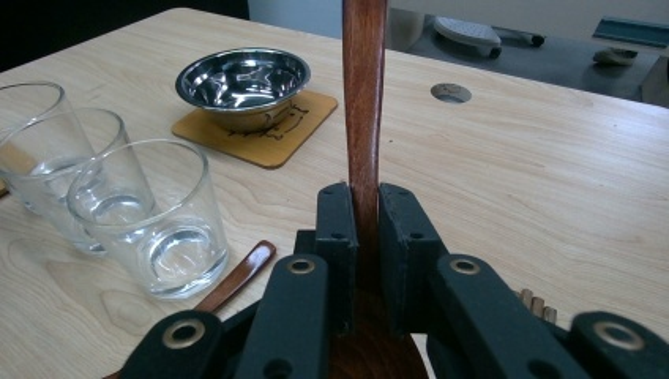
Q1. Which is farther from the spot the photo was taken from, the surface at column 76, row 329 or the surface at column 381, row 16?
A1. The surface at column 76, row 329

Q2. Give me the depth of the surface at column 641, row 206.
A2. 28.9 centimeters

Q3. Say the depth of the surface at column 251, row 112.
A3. 31.7 centimeters

